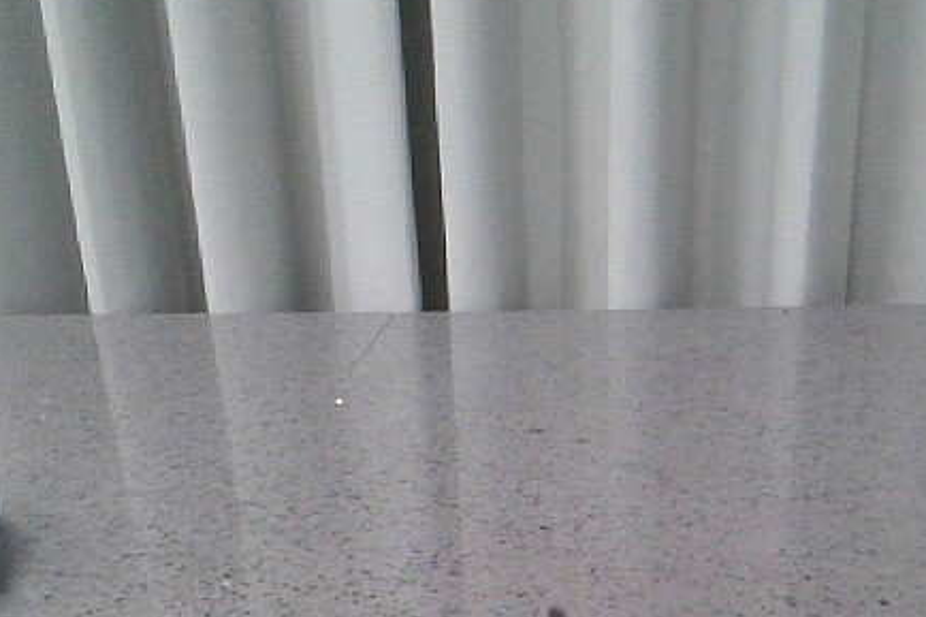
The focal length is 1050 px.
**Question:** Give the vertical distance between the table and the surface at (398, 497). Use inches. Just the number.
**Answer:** 0.0

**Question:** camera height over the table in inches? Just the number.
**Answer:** 6.8

